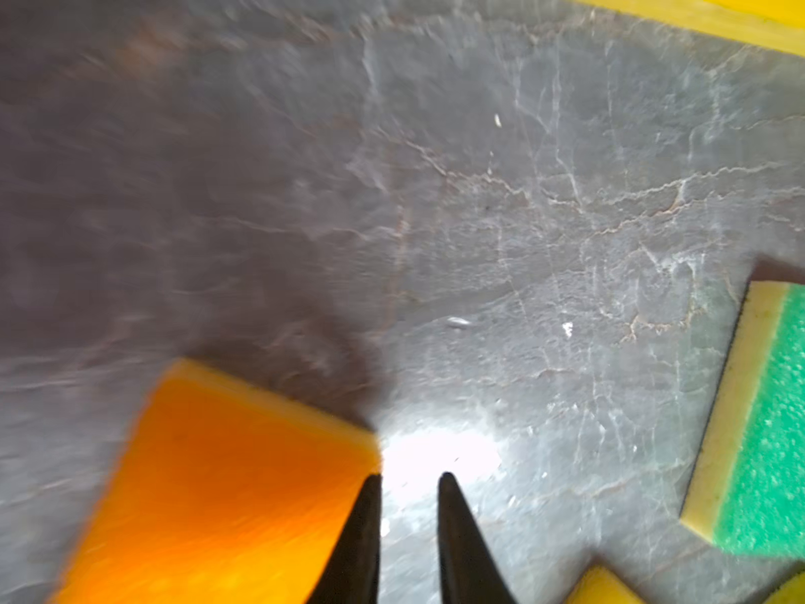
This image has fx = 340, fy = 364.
I want to touch the orange-topped sponge at (224, 508). How should I move, in my own frame? (Unit: metres) Reply in plain English.
=> The end effector reaches the orange-topped sponge at (224, 508) with its fingertips after moving 0.05m left, 0.00m down and 0.00m back.
